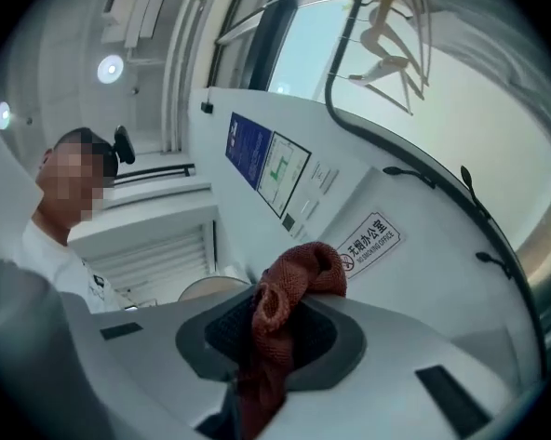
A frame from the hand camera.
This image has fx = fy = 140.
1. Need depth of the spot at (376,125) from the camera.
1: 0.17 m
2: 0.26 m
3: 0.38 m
2
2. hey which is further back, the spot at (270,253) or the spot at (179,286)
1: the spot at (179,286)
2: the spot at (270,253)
1
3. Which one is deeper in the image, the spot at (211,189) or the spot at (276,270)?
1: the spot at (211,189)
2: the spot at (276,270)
1
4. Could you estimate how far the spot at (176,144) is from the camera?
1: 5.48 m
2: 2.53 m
2
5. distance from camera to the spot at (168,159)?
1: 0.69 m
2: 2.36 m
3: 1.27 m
2
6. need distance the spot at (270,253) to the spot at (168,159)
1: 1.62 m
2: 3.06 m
2
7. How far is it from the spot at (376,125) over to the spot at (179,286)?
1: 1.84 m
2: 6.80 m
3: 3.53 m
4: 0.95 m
3
